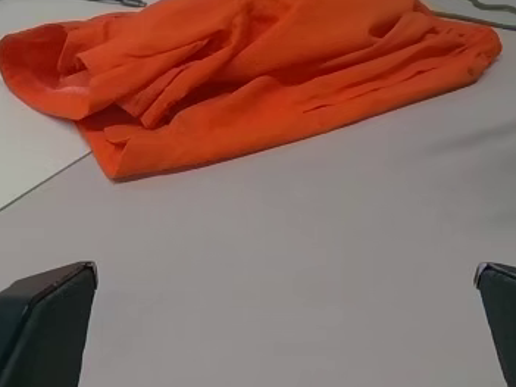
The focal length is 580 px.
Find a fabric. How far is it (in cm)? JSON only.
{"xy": [299, 46], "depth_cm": 43.8}
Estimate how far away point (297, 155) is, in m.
0.394
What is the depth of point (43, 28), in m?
0.462
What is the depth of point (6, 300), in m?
0.078
